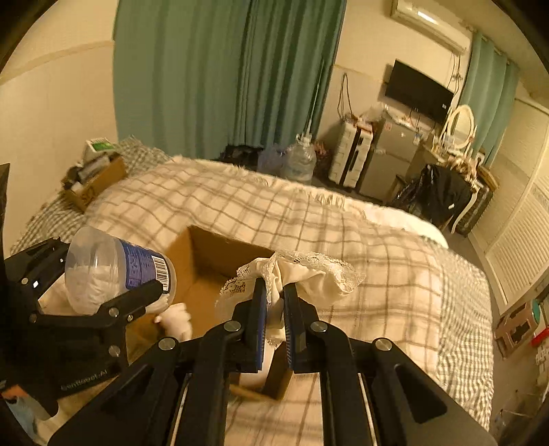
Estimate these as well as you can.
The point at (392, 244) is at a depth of 0.391m.
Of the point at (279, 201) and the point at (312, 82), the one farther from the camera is the point at (312, 82).
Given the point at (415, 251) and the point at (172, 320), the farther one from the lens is the point at (415, 251).
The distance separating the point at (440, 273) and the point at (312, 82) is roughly 2.132m.
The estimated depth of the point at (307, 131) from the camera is 2.094m.
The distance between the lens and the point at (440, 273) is 0.325m.
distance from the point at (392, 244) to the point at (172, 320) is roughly 0.427m
